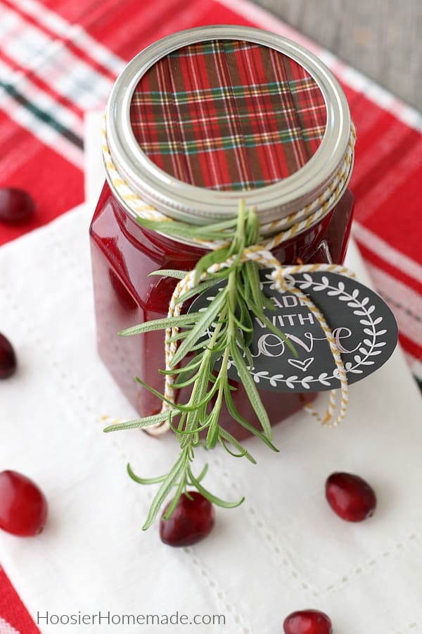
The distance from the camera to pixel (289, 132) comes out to 32 centimeters.
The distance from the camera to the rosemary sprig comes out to 32 centimeters.
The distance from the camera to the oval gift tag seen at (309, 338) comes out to 34 centimeters.
